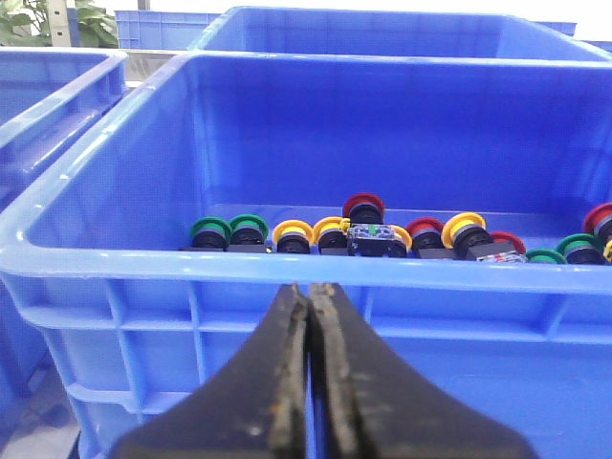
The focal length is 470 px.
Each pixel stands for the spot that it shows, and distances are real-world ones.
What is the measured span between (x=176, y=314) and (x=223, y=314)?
18 mm

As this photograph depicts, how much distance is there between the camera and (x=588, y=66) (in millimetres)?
431

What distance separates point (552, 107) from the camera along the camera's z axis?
0.448 meters

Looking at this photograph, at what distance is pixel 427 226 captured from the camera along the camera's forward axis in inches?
17.03

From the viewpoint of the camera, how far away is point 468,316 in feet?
0.594

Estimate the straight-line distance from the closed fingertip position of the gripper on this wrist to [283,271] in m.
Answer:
0.051

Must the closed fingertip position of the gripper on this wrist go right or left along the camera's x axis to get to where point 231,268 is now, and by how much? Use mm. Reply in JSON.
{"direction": "left", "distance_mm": 26}

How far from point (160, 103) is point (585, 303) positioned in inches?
11.62

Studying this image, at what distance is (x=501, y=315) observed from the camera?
0.180 meters

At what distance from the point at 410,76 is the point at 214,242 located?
22.9 cm

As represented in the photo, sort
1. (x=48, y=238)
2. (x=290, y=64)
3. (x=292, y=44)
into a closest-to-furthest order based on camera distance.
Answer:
(x=48, y=238)
(x=290, y=64)
(x=292, y=44)

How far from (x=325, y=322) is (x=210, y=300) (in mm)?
95

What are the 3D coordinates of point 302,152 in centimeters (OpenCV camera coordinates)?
(-0.4, -5.6, 45.8)

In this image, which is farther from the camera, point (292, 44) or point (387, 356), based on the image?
point (292, 44)

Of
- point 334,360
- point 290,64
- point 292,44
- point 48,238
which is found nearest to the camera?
point 334,360

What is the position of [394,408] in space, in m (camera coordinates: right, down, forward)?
(0.011, 0.026, 0.062)

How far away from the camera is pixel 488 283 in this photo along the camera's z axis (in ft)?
0.539

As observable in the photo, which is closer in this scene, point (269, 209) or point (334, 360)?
point (334, 360)

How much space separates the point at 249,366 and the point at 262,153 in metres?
0.394

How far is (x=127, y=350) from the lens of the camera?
0.186 metres

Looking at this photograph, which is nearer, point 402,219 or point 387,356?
point 387,356

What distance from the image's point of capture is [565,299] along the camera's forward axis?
0.553 feet

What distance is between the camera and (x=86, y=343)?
192 millimetres

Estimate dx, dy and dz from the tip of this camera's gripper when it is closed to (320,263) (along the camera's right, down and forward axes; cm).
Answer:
(0.5, -1.4, 5.2)

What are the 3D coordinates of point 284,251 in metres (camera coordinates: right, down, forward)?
(-0.019, 0.035, 0.406)

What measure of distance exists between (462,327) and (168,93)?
0.284 m

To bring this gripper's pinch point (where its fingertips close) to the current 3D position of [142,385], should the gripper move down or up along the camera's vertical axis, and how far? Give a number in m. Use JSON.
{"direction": "down", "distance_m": 0.042}
